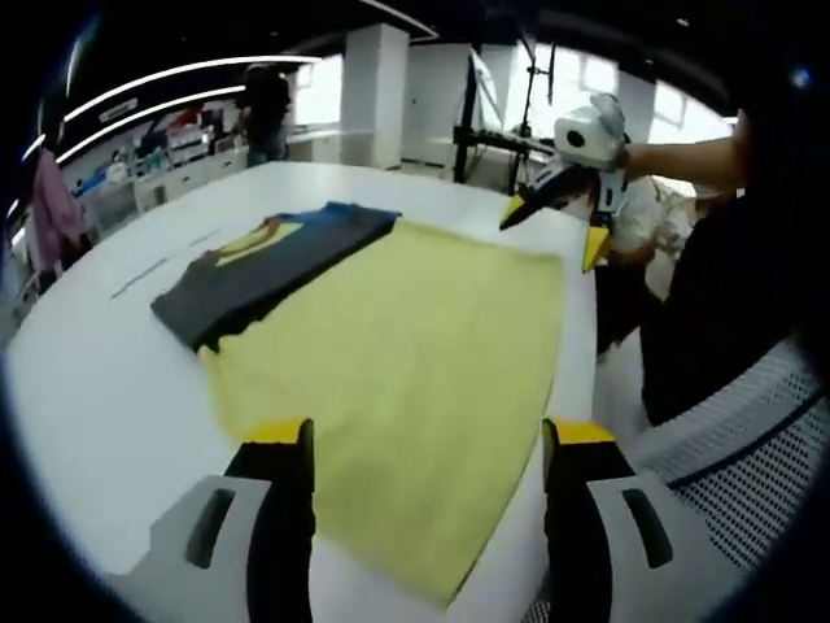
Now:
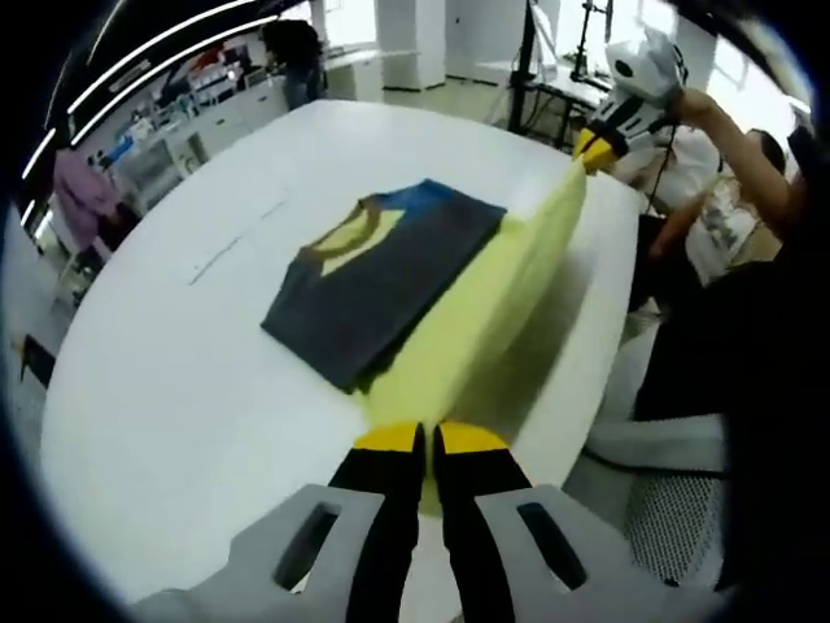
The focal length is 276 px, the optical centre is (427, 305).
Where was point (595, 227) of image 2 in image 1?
[543, 244]
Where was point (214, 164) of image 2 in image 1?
[167, 204]
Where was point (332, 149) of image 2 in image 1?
[272, 193]
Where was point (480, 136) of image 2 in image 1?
[419, 182]
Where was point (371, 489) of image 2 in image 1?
on the gripper
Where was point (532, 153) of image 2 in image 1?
[471, 193]
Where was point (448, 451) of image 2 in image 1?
on the gripper
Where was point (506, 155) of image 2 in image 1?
[444, 194]
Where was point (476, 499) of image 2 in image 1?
on the gripper
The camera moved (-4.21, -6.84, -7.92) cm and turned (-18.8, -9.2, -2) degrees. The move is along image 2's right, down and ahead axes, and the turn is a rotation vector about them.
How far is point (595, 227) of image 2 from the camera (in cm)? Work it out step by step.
Match in image 1: (543, 244)
Lens distortion: too large to triangulate
Depth by eye: about 37.8 cm
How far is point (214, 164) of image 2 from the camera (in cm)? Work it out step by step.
Match in image 1: (167, 204)
Lens distortion: too large to triangulate
Depth by eye: about 59.9 cm
